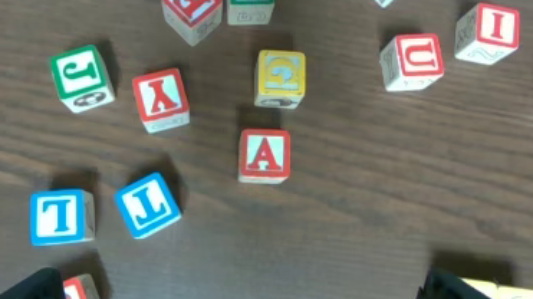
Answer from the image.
**Question:** Set the gripper width for the yellow block seen at 282,65: how wide is it? Give it in m.
**Answer:** 0.031 m.

**Question:** Could you estimate how far the yellow block seen at 282,65 is from the camera? Give it in m.
**Answer:** 0.302 m.

